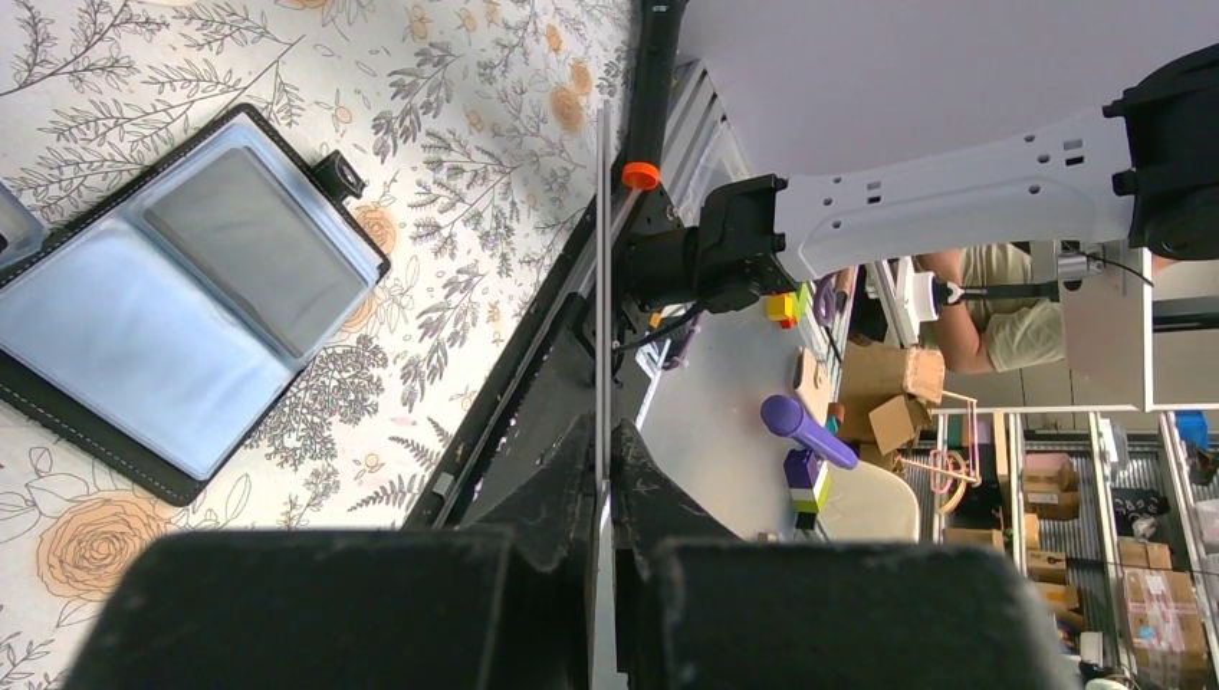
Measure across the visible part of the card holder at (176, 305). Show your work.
True size: about 15.6 cm
Edges: (57, 432), (296, 154)
Apparent size = sqrt((296 - 57)^2 + (432 - 154)^2) = 367 px
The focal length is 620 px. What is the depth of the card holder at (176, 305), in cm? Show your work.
Depth = focal length * true size / apparent size = 620 * 15.6 / 367 = 26.4 cm
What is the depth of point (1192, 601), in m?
2.844
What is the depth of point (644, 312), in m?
0.534
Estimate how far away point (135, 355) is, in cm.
24.2
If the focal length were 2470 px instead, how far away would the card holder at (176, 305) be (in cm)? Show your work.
Depth = focal length * true size / apparent size = 2470 * 15.6 / 367 = 105.0 cm
